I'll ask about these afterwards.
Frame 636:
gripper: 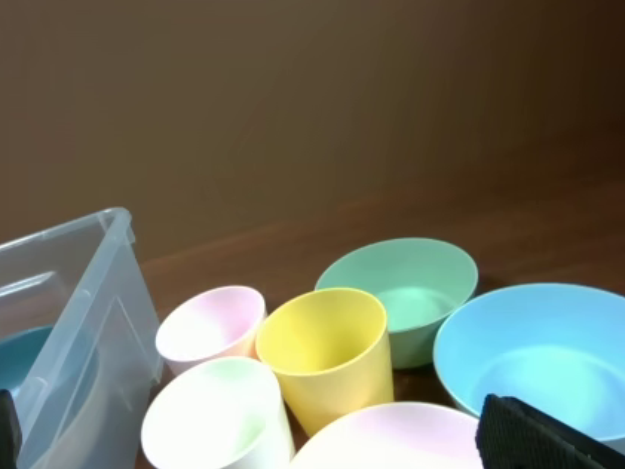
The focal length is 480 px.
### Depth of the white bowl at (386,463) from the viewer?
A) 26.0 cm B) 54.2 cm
A

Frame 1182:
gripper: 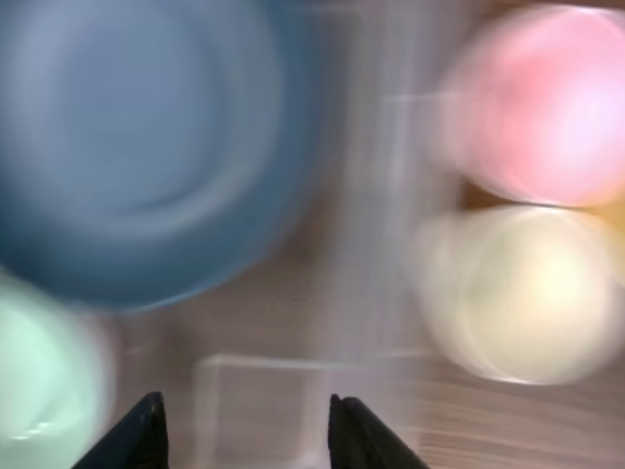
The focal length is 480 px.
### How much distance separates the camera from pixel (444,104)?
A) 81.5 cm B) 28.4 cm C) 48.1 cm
B

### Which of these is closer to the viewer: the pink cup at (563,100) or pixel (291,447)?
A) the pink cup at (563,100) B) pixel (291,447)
A

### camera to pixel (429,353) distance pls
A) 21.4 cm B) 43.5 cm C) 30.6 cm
C

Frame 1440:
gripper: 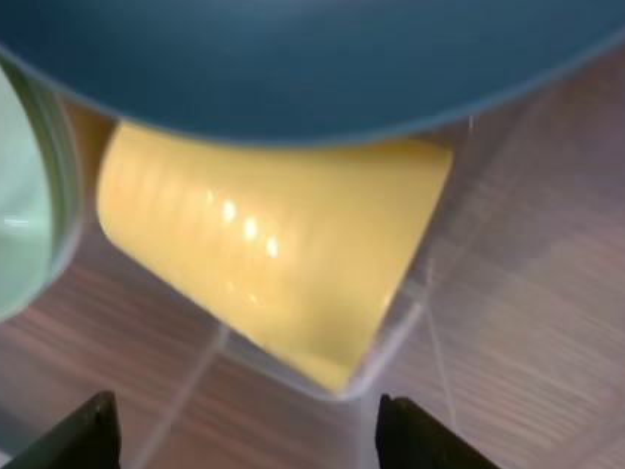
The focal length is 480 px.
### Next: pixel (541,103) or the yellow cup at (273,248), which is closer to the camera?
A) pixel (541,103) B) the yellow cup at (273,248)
B

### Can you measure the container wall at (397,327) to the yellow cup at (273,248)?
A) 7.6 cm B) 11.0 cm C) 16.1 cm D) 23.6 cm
B

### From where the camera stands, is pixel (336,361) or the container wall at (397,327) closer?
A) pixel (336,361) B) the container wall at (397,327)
A

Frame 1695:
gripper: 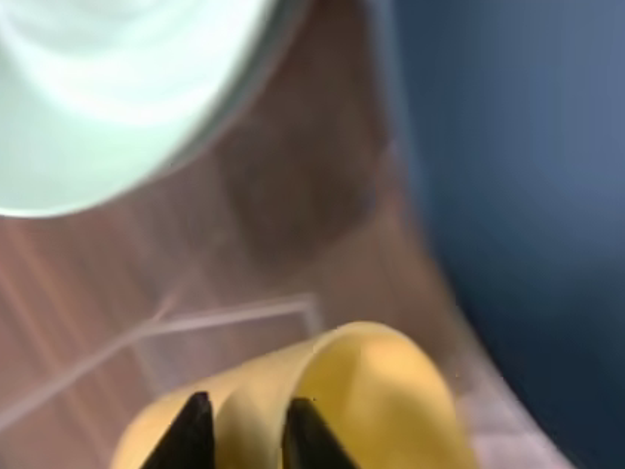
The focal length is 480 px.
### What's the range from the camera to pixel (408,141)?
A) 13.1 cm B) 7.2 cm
A

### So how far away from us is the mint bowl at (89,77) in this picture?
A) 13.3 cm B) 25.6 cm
A

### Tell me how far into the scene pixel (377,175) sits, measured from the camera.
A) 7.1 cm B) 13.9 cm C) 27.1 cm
B

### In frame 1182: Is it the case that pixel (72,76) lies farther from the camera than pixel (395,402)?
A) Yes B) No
B

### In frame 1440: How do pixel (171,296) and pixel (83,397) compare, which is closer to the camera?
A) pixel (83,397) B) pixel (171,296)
B

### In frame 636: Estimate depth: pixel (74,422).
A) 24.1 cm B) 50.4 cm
A

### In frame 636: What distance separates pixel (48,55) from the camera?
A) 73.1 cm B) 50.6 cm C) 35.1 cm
B

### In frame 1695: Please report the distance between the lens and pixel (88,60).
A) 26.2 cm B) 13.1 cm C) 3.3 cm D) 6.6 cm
B

